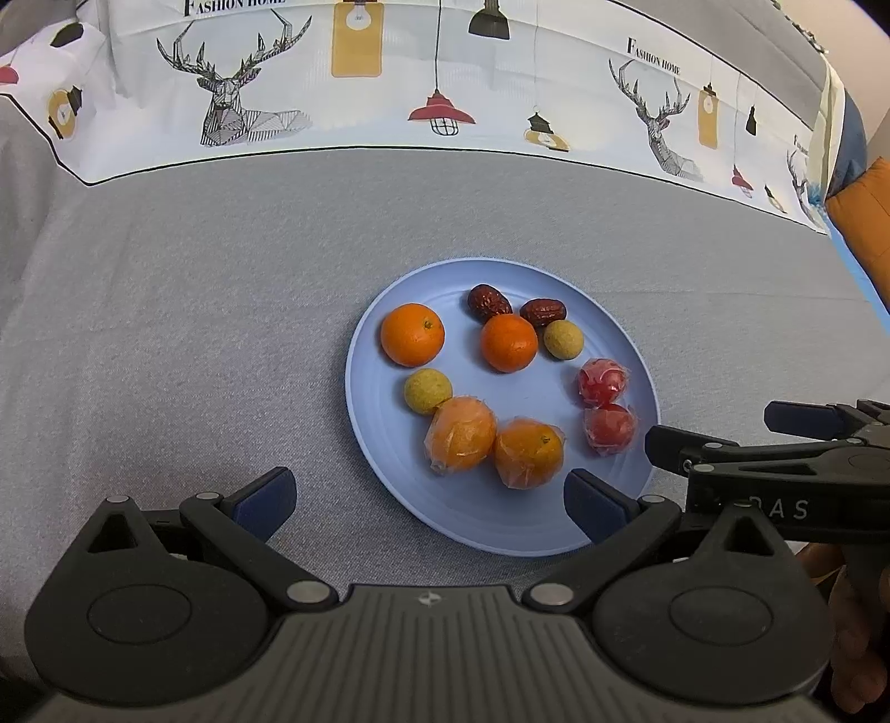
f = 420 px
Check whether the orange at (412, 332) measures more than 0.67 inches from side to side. yep
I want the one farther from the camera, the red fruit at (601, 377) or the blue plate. the red fruit
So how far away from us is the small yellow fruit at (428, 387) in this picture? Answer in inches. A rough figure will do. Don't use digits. nine inches
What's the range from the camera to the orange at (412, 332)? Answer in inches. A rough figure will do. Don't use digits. nine inches
